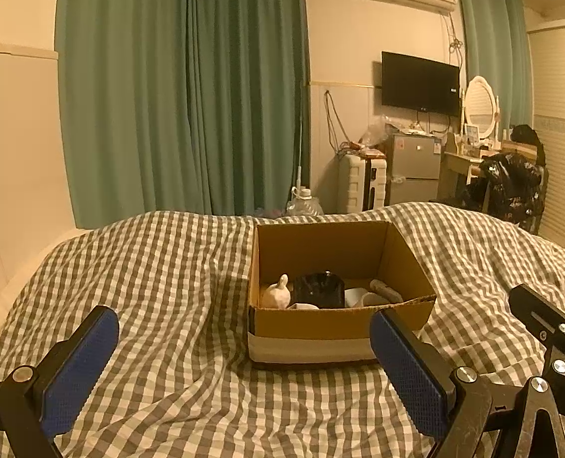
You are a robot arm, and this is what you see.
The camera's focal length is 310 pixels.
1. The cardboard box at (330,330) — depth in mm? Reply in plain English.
That's 314 millimeters.
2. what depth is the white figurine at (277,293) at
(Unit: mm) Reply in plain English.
Estimated at 391 millimeters.
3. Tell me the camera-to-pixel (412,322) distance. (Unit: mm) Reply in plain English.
Roughly 322 millimeters.
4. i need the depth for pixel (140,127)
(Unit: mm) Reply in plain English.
1347 millimeters.
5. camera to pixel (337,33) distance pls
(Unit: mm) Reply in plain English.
Close to 1994 millimeters.
